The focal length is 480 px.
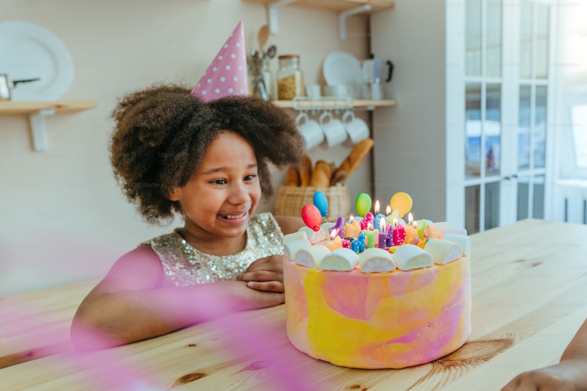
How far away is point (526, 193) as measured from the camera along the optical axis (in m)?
2.43

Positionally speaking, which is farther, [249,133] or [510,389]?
[249,133]

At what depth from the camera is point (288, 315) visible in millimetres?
642

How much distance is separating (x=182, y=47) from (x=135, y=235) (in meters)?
0.68

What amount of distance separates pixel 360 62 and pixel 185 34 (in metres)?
0.81

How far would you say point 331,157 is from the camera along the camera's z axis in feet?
7.01

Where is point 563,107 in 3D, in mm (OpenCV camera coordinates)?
(1496, -485, 2651)

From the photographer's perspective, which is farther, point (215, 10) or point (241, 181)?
point (215, 10)

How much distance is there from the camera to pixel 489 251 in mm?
1070

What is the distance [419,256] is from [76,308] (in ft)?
2.95

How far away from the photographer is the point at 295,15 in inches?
77.1

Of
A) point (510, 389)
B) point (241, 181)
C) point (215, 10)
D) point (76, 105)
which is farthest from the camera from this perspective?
point (215, 10)

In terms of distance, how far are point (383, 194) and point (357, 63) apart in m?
0.62

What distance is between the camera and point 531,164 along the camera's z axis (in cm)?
244

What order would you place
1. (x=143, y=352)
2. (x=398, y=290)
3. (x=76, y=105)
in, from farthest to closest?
1. (x=76, y=105)
2. (x=143, y=352)
3. (x=398, y=290)

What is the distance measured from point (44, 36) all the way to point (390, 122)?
1.43 m

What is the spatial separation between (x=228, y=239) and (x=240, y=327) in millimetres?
260

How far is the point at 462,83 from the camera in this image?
1.99 meters

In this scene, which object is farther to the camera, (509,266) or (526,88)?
(526,88)

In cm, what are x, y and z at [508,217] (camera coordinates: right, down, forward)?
(105, 11, 234)

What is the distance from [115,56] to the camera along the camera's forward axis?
1.55 metres

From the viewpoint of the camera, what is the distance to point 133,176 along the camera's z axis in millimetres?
914

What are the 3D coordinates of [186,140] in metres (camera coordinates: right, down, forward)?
(-0.19, -0.10, 0.85)
